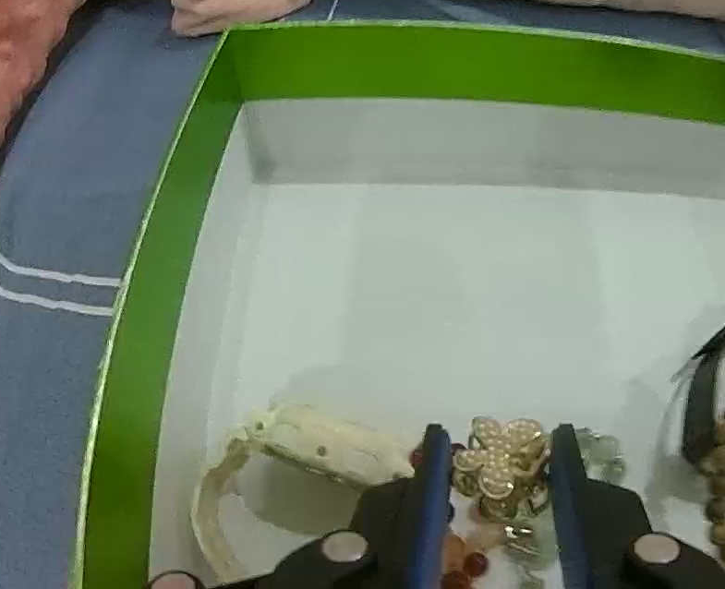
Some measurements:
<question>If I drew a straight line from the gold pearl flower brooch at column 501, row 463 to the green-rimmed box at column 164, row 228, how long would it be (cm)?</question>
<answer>10.6</answer>
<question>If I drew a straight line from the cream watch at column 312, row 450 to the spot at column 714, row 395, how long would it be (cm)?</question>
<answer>12.4</answer>
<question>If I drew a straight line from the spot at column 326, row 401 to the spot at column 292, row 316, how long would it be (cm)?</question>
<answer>3.6</answer>
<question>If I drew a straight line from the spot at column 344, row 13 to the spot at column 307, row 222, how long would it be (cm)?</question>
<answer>17.1</answer>
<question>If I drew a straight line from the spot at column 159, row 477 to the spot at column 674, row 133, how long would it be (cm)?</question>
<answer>22.8</answer>
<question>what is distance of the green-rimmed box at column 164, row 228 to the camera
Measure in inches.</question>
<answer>5.9</answer>
